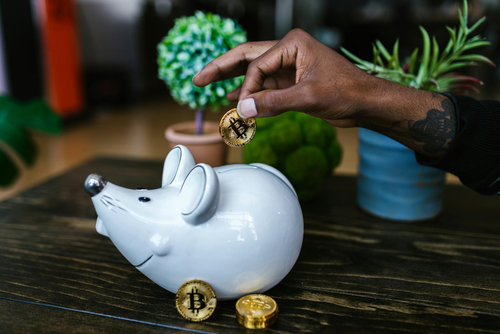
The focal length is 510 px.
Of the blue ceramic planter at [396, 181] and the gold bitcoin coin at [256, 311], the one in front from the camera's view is the gold bitcoin coin.
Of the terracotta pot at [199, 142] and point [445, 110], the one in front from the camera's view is point [445, 110].
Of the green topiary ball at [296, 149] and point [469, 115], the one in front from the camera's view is point [469, 115].
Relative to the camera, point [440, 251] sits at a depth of 25 inches.
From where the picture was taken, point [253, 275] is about 20 inches away.
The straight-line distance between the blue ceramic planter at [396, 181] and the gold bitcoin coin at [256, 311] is 13 inches.
